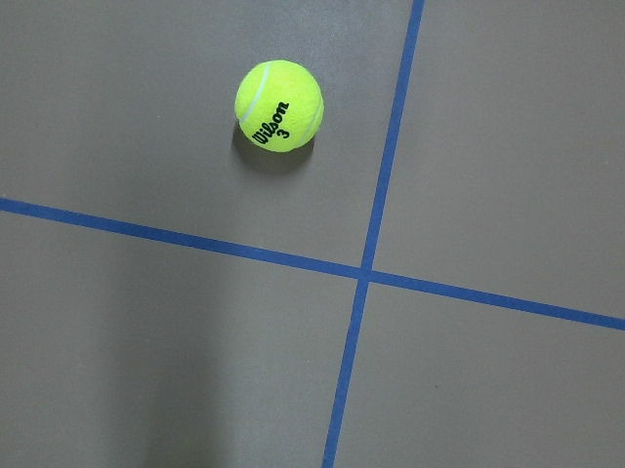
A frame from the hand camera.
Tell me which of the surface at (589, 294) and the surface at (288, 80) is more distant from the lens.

the surface at (589, 294)

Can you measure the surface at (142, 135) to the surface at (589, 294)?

about 41.7 cm

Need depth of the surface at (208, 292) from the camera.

about 37.8 cm

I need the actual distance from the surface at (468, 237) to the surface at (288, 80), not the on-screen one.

about 20.6 cm

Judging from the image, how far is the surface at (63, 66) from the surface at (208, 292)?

about 22.0 cm

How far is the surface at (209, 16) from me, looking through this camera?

about 38.3 cm

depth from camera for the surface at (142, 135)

about 37.6 cm

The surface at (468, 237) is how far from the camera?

about 39.9 cm

